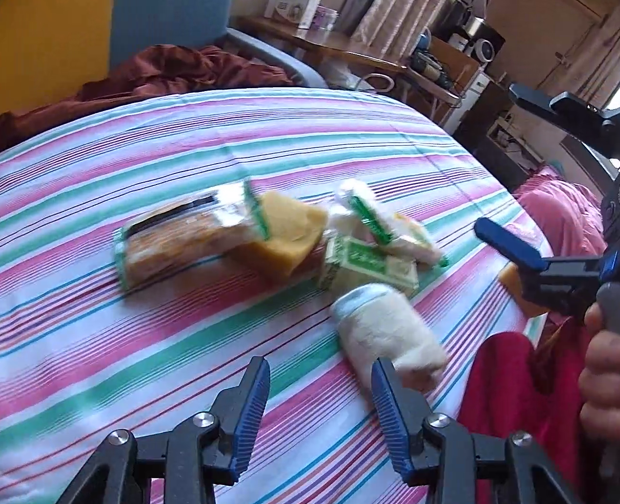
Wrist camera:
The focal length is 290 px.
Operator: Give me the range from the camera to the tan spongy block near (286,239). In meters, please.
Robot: 0.195
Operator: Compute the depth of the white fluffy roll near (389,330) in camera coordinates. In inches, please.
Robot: 6.3
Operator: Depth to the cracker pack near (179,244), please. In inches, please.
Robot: 6.6
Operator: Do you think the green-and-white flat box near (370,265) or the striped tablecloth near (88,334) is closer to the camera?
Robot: striped tablecloth
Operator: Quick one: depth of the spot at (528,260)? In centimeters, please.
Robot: 15.6
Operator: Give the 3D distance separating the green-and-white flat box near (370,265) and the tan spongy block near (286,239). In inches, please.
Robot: 2.4
